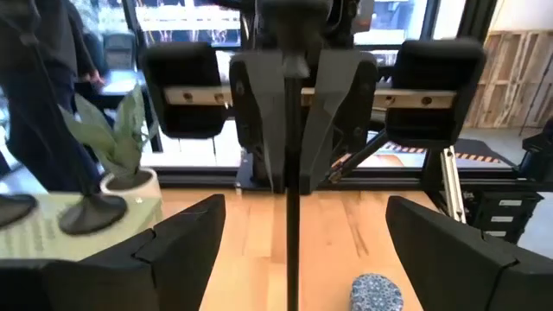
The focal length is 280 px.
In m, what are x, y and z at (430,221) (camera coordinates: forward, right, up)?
(0.081, 0.044, -0.018)

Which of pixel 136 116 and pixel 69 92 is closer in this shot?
pixel 136 116

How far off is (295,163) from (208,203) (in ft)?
0.136

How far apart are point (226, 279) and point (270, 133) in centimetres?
34.3

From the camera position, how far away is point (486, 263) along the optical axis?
0.200 feet

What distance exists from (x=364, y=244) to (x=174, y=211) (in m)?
0.359

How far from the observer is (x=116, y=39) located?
8.975ft

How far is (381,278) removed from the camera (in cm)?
35.9

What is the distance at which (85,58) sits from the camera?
158.1cm

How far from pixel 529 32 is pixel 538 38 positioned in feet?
0.395

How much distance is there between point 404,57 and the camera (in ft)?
0.485

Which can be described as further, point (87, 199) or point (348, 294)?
point (348, 294)

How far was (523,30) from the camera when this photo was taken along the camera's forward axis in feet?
8.693

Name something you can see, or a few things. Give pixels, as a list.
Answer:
- thin stem (293, 225)

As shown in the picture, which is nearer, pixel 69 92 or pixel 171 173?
pixel 171 173

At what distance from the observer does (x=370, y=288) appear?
345mm

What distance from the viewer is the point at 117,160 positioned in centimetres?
45.9

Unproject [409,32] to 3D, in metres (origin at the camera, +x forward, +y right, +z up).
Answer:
(2.942, 1.378, 1.337)
